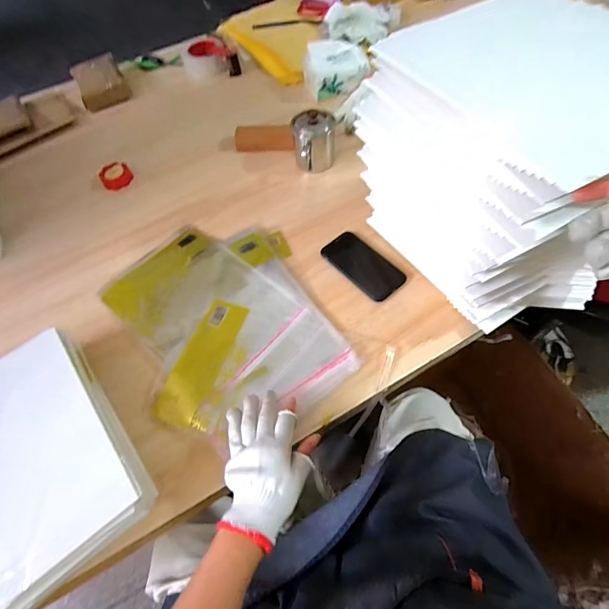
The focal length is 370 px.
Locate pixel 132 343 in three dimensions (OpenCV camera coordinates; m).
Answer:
(-0.282, 0.063, 0.601)

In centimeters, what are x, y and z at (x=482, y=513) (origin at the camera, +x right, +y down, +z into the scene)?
(23.8, 28.0, 49.1)

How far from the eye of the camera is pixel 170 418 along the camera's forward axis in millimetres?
529

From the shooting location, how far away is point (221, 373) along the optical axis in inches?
22.10

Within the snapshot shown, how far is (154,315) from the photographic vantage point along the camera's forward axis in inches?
24.61

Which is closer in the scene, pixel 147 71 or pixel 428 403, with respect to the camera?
pixel 428 403

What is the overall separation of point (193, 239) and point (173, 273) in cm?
8.7

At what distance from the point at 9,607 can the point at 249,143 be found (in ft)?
2.692

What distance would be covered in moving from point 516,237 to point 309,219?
42.7 centimetres

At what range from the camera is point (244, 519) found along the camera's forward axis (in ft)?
1.297

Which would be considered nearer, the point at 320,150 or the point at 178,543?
the point at 178,543

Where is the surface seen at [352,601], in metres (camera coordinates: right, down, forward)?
(0.051, 0.317, 0.391)

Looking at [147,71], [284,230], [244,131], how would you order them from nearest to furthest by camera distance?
[284,230] → [244,131] → [147,71]

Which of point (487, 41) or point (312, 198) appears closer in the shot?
point (487, 41)

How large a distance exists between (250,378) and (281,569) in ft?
0.850

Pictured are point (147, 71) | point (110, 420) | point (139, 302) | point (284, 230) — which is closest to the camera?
point (110, 420)

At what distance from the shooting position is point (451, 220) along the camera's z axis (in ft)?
1.933

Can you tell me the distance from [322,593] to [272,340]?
341mm

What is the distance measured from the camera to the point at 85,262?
72.5 centimetres

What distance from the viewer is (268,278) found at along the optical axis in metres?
0.648

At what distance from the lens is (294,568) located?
49.3 cm

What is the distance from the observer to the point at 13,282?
0.693 m

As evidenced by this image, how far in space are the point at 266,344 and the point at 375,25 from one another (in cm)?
89.0
